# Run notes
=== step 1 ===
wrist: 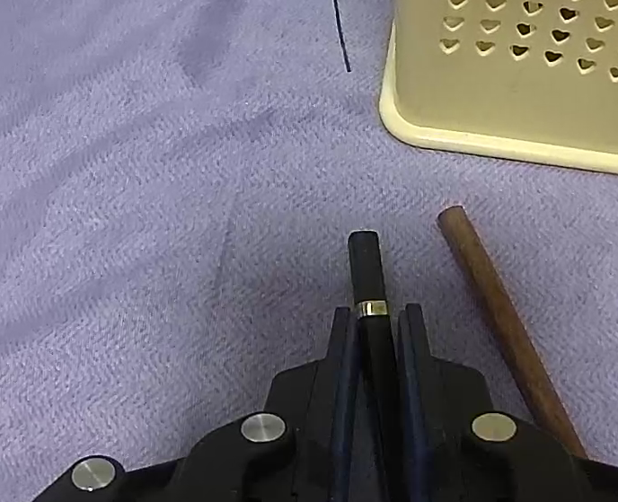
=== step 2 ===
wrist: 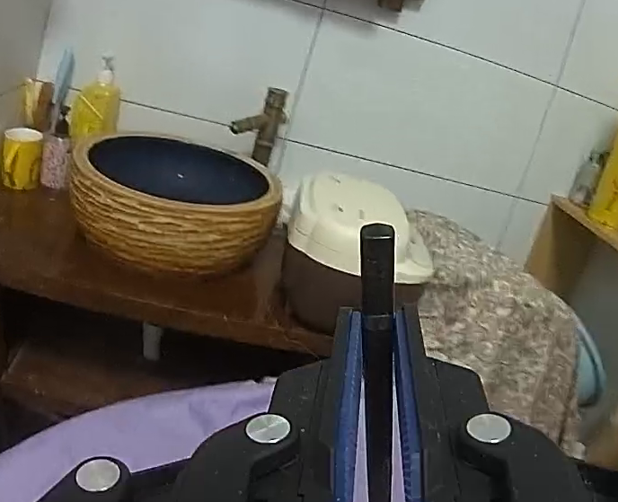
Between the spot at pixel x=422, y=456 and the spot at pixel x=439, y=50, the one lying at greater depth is the spot at pixel x=439, y=50.
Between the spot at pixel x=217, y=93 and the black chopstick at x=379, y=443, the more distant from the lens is the spot at pixel x=217, y=93.
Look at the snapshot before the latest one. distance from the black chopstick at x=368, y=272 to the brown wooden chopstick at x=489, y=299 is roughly 0.030 meters
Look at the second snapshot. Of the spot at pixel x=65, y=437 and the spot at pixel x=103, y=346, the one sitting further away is the spot at pixel x=103, y=346.
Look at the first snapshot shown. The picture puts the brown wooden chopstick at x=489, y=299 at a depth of 0.128 meters.
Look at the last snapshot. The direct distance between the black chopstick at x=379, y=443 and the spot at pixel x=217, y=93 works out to 1.114 meters.
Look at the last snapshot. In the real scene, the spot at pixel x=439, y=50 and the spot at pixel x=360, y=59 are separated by 0.183 meters, point to point.
